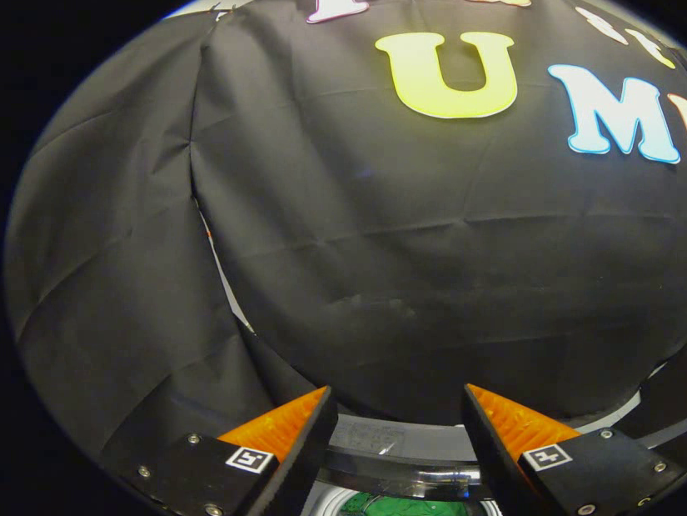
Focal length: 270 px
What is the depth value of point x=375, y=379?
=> 0.739 metres
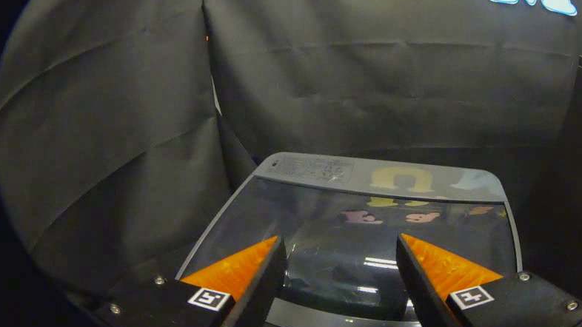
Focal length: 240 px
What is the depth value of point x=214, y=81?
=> 0.712 metres
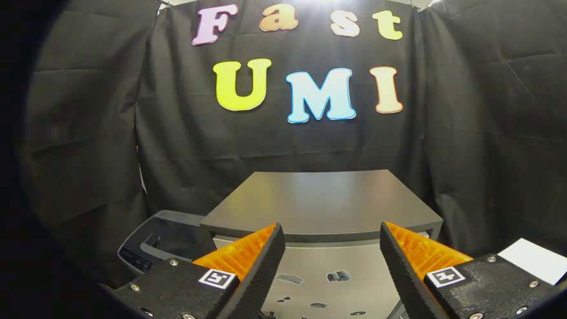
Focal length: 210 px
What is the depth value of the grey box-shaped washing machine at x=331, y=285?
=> 0.328 metres
